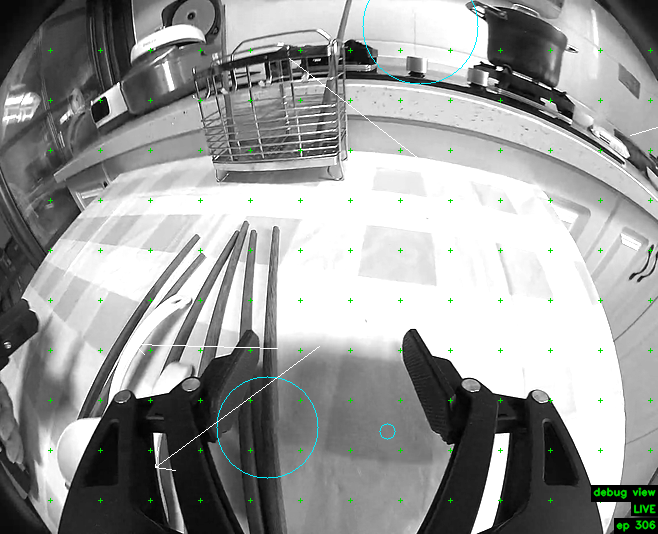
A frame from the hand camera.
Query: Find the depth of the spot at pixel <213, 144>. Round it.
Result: It's about 25 cm away.
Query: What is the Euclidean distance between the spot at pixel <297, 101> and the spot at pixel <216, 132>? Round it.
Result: The distance is about 10 cm.
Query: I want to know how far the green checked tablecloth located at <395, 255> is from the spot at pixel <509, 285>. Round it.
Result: Around 10 cm, point to point.
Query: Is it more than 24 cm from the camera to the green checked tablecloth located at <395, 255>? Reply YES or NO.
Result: NO.
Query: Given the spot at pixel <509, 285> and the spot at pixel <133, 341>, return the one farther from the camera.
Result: That's the spot at pixel <509, 285>.
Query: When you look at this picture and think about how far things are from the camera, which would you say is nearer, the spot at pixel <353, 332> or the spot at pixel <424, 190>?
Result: It looks like the spot at pixel <353, 332> is nearer.
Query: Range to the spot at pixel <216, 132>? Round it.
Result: Looks like 24 cm.
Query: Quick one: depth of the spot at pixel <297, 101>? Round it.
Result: It's roughly 25 cm from the lens.
